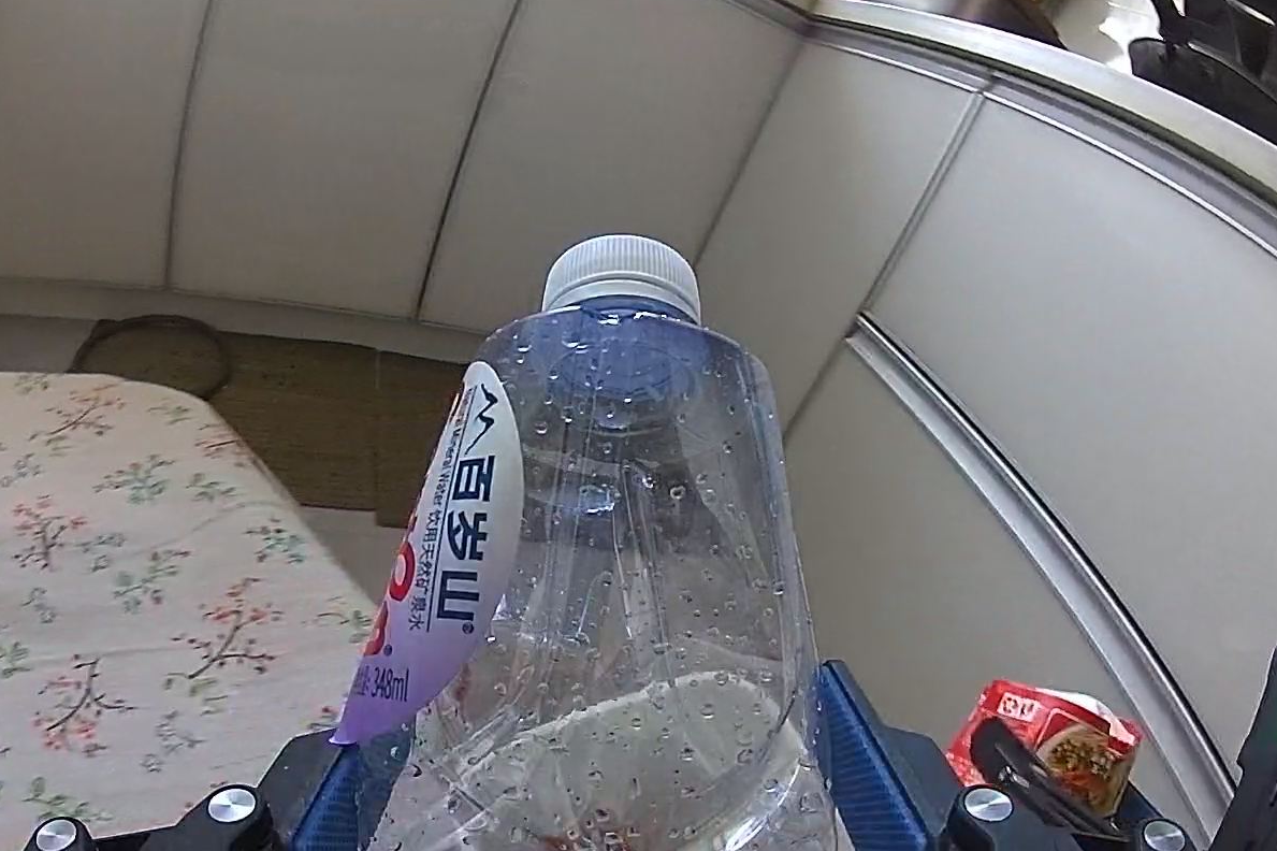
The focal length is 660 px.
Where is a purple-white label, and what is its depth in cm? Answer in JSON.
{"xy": [462, 533], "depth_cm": 8.9}
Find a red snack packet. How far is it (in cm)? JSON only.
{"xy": [1076, 736], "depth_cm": 19.0}
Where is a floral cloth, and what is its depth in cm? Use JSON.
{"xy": [145, 639], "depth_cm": 27.0}
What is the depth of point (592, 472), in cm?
9.3
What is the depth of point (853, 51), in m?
0.67
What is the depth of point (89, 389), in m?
0.36
